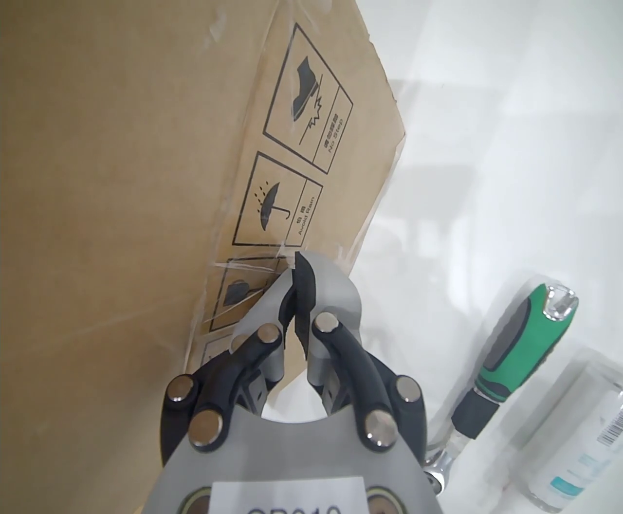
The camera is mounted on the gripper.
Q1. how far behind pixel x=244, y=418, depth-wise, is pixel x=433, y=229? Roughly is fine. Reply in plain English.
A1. Relative to the camera, pixel x=433, y=229 is deeper than pixel x=244, y=418 by 5 inches.

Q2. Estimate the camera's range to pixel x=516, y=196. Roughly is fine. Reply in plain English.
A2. The distance from the camera to pixel x=516, y=196 is 6 inches.

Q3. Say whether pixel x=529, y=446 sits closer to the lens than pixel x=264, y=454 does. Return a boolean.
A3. false

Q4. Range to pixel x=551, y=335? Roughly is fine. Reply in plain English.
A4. Along the camera's viewing axis, pixel x=551, y=335 is 5 inches out.

